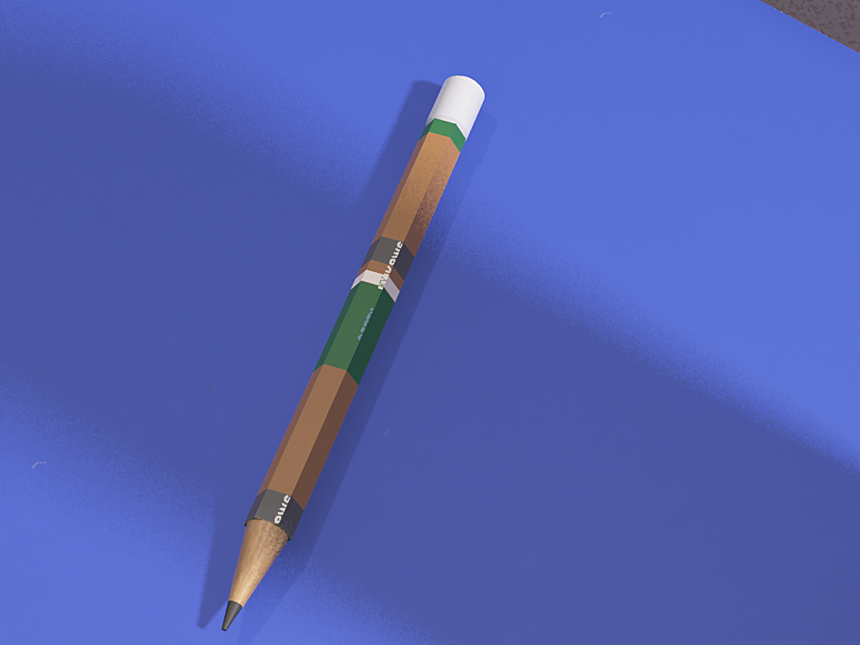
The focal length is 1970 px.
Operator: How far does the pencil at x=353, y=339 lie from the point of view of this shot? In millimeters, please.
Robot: 390 millimeters.
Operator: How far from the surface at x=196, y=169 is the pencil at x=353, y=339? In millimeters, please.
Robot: 63 millimeters.
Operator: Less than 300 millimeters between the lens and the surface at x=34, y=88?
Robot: No.
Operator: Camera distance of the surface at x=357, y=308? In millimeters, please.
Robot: 395 millimeters.
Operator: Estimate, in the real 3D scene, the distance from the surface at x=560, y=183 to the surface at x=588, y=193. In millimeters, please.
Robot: 6 millimeters.
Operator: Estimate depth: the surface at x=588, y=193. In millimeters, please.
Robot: 424 millimeters.
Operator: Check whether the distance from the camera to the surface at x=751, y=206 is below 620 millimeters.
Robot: Yes.
